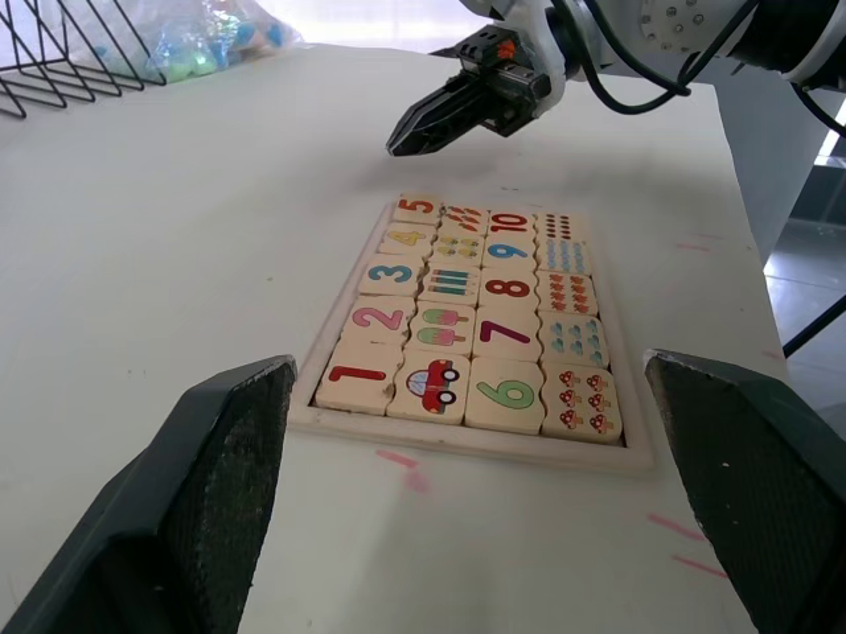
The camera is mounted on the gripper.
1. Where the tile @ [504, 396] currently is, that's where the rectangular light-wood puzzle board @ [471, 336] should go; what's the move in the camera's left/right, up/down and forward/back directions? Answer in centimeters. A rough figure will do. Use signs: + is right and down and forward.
(1, 2, -3)
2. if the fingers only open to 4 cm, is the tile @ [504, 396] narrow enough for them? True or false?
True
